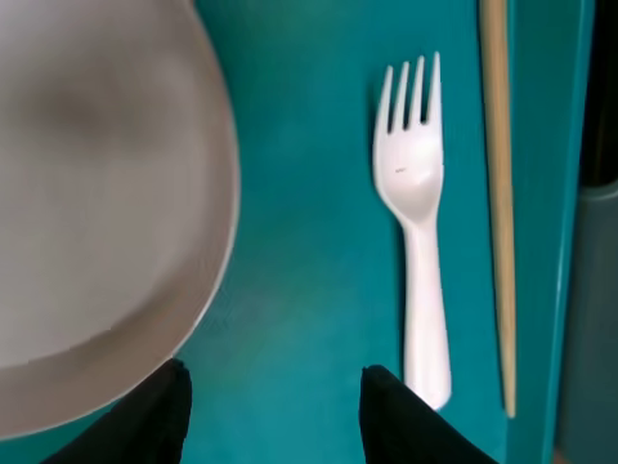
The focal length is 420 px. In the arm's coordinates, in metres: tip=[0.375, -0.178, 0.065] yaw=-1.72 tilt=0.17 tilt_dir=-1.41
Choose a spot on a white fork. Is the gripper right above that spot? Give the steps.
White fork: at (420, 244)
Where the gripper would land: (245, 254)
Error right in the picture ≈ 0.064 m
Error up in the picture ≈ 0.004 m
Picture right, in the arm's axes = (cos(yaw), sin(yaw)) = (cos(-1.72), sin(-1.72)) = (-0.149, -0.989)
Picture up, in the arm's axes = (-sin(yaw), cos(yaw)) = (0.989, -0.149)
Move = error right * picture right + error up * picture up = 0.064 * (-0.149, -0.989) + 0.004 * (0.989, -0.149) = (-0.006, -0.064) m
New position = tip + move = (0.375, -0.178) + (-0.006, -0.064) = (0.369, -0.242) m
Length of the move = sqrt((-0.006)^2 + (-0.064)^2) = 0.064 m
Lined up (within 0.02 m)? 0.064 >= 0.02, so no
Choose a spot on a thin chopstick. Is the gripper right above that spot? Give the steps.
Thin chopstick: at (497, 193)
Where the gripper would land: (245, 254)
Error right in the picture ≈ 0.096 m
Error up in the picture ≈ 0.021 m
Picture right, in the arm's axes = (cos(yaw), sin(yaw)) = (cos(-1.72), sin(-1.72)) = (-0.149, -0.989)
Picture up, in the arm's axes = (-sin(yaw), cos(yaw)) = (0.989, -0.149)
Move = error right * picture right + error up * picture up = 0.096 * (-0.149, -0.989) + 0.021 * (0.989, -0.149) = (0.006, -0.098) m
New position = tip + move = (0.375, -0.178) + (0.006, -0.098) = (0.381, -0.276) m
Length of the move = sqrt(0.006^2 + (-0.098)^2) = 0.098 m
Lined up (within 0.02 m)? 0.098 >= 0.02, so no
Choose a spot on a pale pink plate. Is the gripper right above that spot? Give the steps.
Pale pink plate: at (31, 193)
Where the gripper would land: (245, 254)
Error right in the picture ≈ -0.068 m
Error up in the picture ≈ 0.027 m
Picture right, in the arm's axes = (cos(yaw), sin(yaw)) = (cos(-1.72), sin(-1.72)) = (-0.149, -0.989)
Picture up, in the arm's axes = (-sin(yaw), cos(yaw)) = (0.989, -0.149)
Move = error right * picture right + error up * picture up = -0.068 * (-0.149, -0.989) + 0.027 * (0.989, -0.149) = (0.037, 0.063) m
New position = tip + move = (0.375, -0.178) + (0.037, 0.063) = (0.412, -0.115) m
Length of the move = sqrt(0.037^2 + 0.063^2) = 0.073 m
Lined up (within 0.02 m)? 0.073 >= 0.02, so no
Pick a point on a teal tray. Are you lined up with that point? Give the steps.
Teal tray: at (301, 284)
Where the gripper would land: (245, 254)
Error right in the picture ≈ 0.021 m
Error up in the picture ≈ -0.015 m
Picture right, in the arm's axes = (cos(yaw), sin(yaw)) = (cos(-1.72), sin(-1.72)) = (-0.149, -0.989)
Picture up, in the arm's axes = (-sin(yaw), cos(yaw)) = (0.989, -0.149)
Move = error right * picture right + error up * picture up = 0.021 * (-0.149, -0.989) + (-0.015) * (0.989, -0.149) = (-0.018, -0.019) m
New position = tip + move = (0.375, -0.178) + (-0.018, -0.019) = (0.357, -0.197) m
Length of the move = sqrt((-0.018)^2 + (-0.019)^2) = 0.026 m
Lined up (within 0.02 m)? 0.026 >= 0.02, so no
